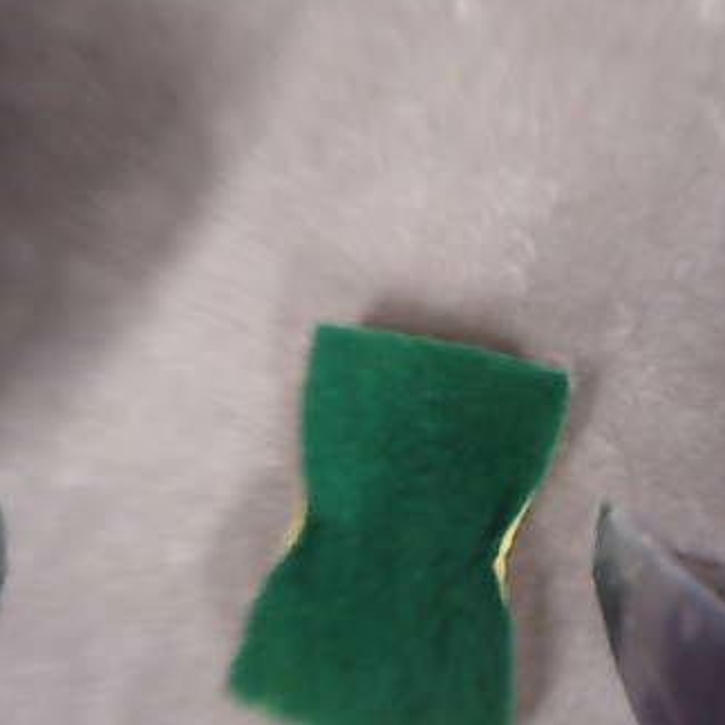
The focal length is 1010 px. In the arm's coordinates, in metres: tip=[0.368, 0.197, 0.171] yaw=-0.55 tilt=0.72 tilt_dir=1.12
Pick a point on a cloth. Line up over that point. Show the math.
Cloth: at (408, 542)
Where the gripper would land: (339, 604)
Offset right in the picture ≈ 0.018 m
Offset up in the picture ≈ 0.015 m
Picture right, in the arm's axes = (cos(yaw), sin(yaw)) = (cos(-0.55), sin(-0.55)) = (0.853, -0.523)
Picture up, in the arm's axes = (-sin(yaw), cos(yaw)) = (0.523, 0.853)
Move = offset right × picture right + offset up × picture up = 0.018 × (0.853, -0.523) + 0.015 × (0.523, 0.853) = (0.023, 0.003) m
Target = tip + move = (0.368, 0.197) + (0.023, 0.003) = (0.391, 0.200) m
Distance to move = √(0.023² + 0.003²) = 0.023 m
Lined up before moving (within 0.02 m)? 0.023 ≥ 0.02, so no
